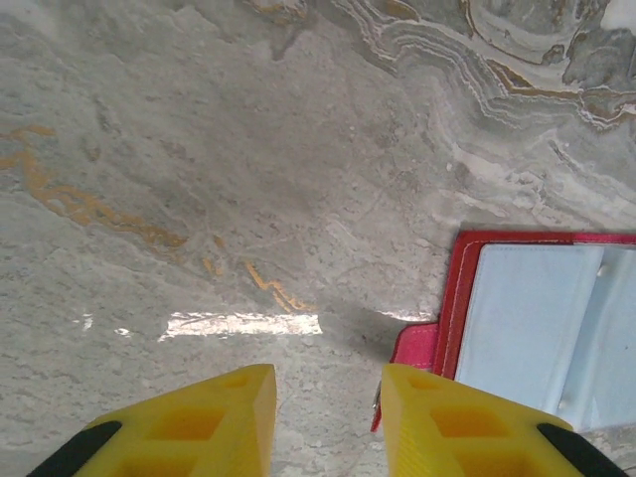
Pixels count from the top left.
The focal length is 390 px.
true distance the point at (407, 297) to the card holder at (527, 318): 6 centimetres
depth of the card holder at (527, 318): 17 centimetres
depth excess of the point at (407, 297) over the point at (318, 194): 2 centimetres
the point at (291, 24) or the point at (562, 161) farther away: the point at (562, 161)
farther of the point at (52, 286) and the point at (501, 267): the point at (501, 267)
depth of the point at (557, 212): 17 centimetres
